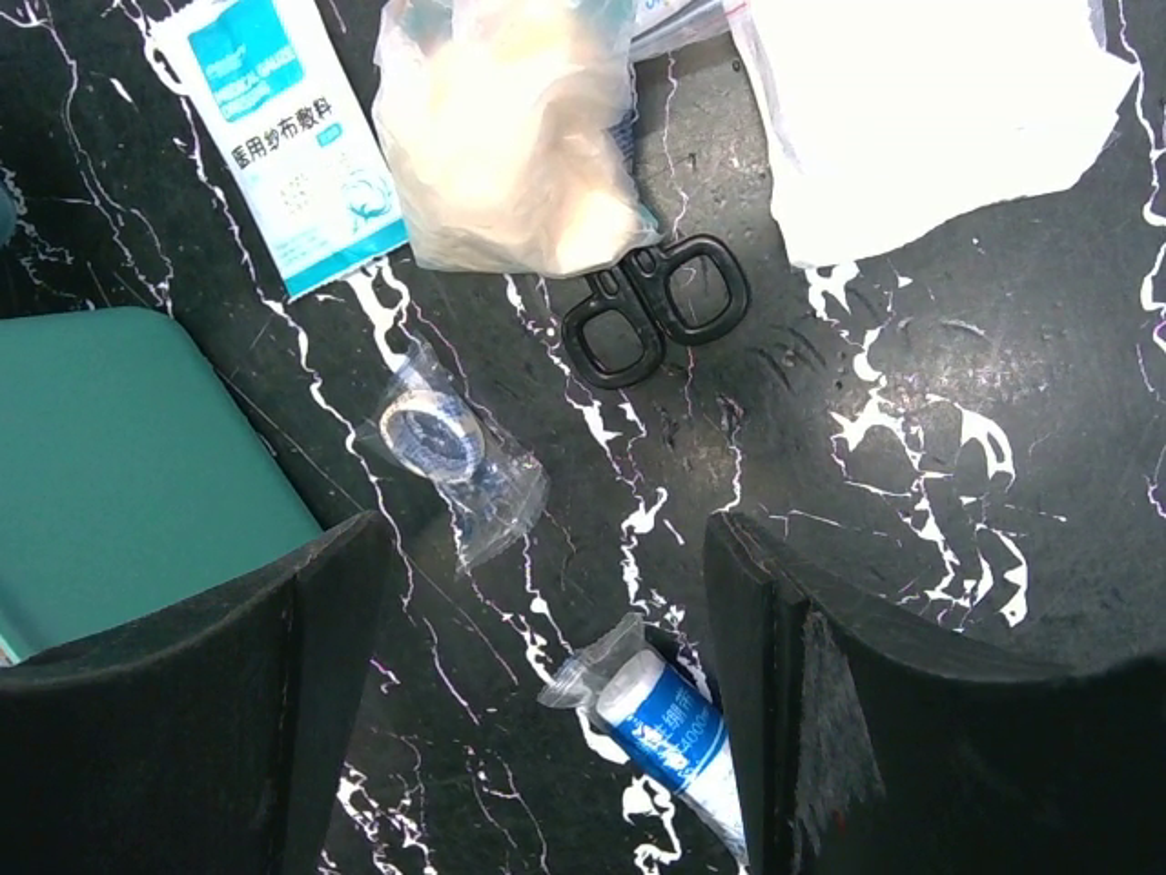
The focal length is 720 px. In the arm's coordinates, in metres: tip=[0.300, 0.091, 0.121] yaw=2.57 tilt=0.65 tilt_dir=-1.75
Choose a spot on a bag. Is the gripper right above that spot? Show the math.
Bag: at (503, 95)
Where the gripper would land: (638, 407)
Error right in the image ≈ -0.025 m
Error up in the image ≈ 0.090 m
Image right, in the arm's axes = (cos(yaw), sin(yaw)) = (cos(2.57), sin(2.57)) = (-0.841, 0.541)
Image up, in the arm's axes = (-sin(yaw), cos(yaw)) = (-0.541, -0.841)
Move = error right × image right + error up × image up = -0.025 × (-0.841, 0.541) + 0.090 × (-0.541, -0.841) = (-0.028, -0.089) m
Goal = tip + move = (0.300, 0.091) + (-0.028, -0.089) = (0.272, 0.002) m
Length of the move = √((-0.028)² + (-0.089)²) = 0.093 m
Lined up (within 0.02 m)? 0.093 ≥ 0.02, so no
